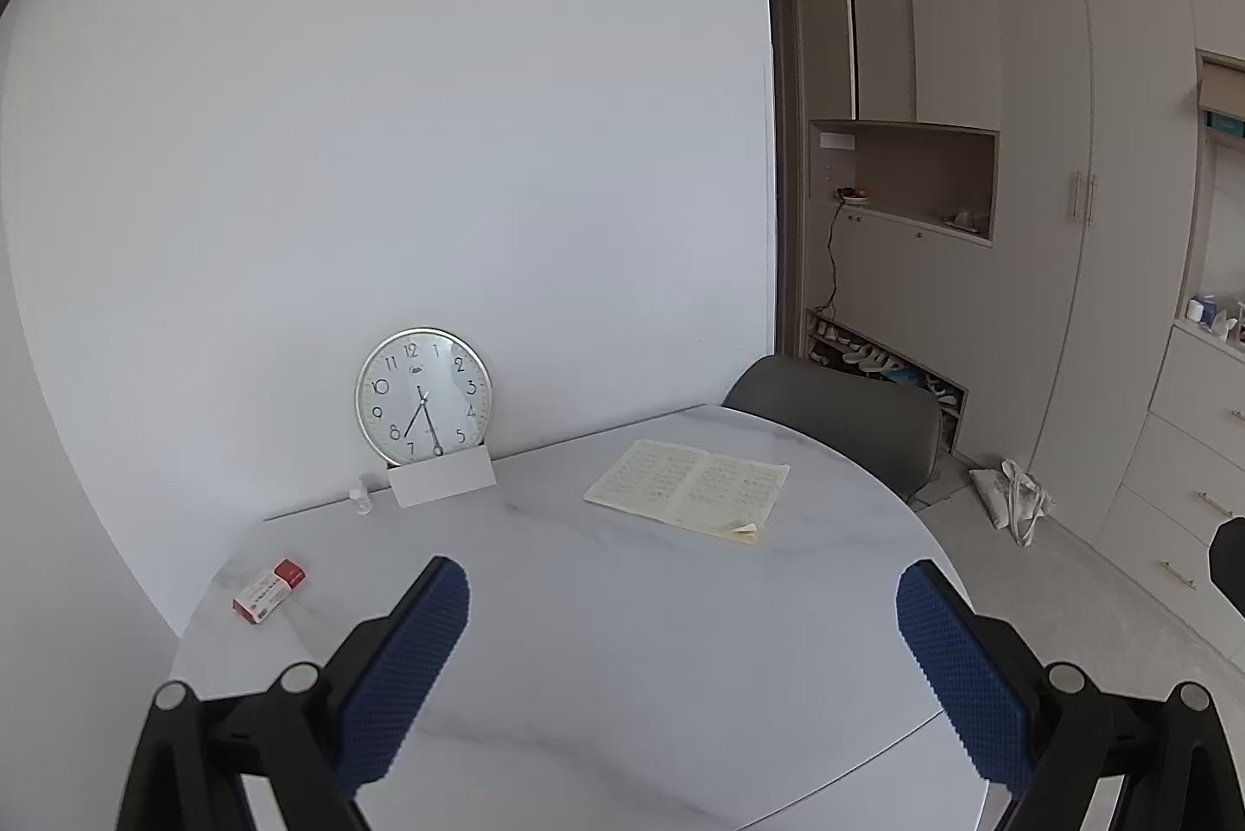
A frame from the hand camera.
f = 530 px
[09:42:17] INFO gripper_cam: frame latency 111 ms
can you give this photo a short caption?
clock and notebook on a pale table
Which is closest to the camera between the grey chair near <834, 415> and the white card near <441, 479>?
the white card
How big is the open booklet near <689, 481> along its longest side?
approximately 30.7 centimeters
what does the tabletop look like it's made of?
it looks like white marble or a marble-effect stone with faint grey veins.
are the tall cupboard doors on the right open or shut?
the tall cupboard doors are shut.
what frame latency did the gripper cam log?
it logged a frame latency of 111 ms.
